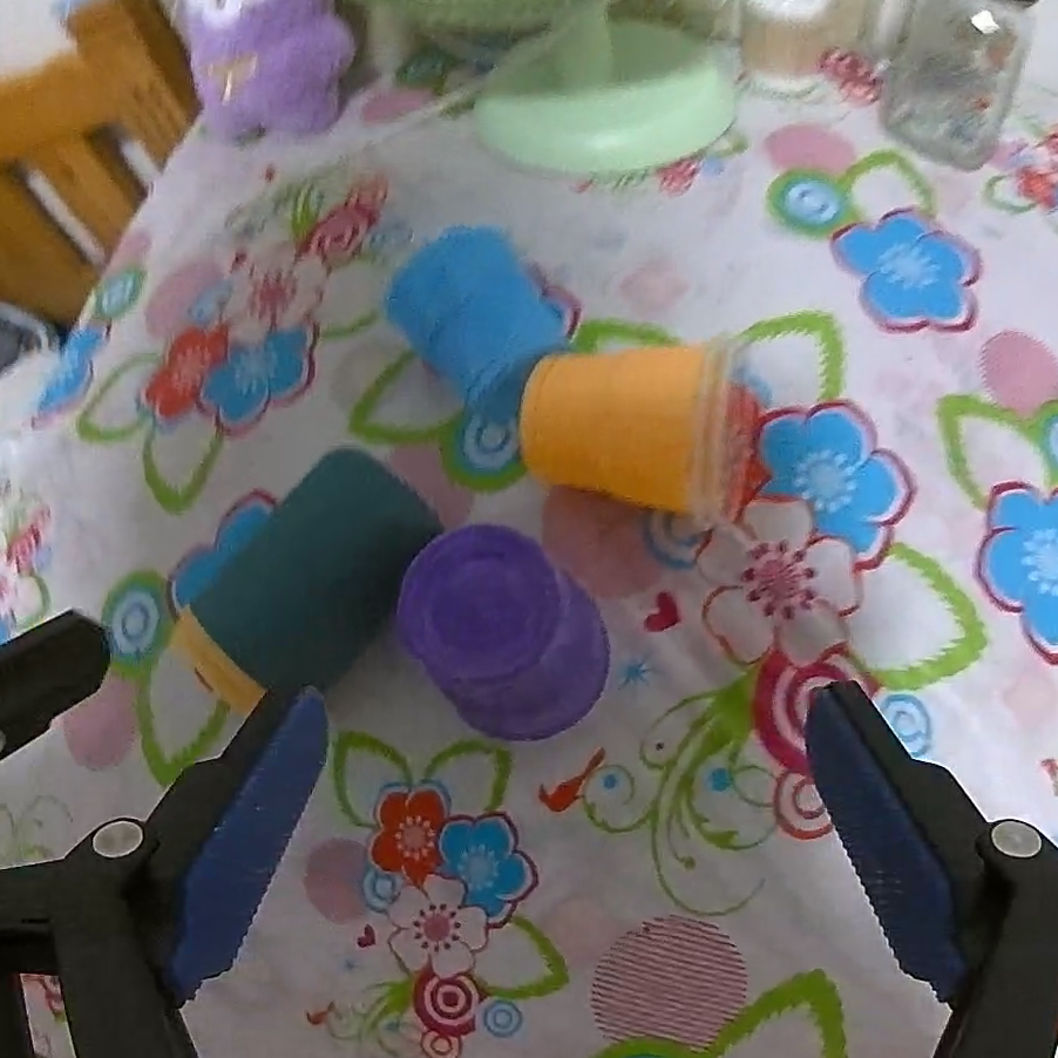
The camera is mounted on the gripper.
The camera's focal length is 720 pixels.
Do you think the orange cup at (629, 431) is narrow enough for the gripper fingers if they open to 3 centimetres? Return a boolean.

False

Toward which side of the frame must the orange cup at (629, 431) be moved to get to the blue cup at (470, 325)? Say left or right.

Left.

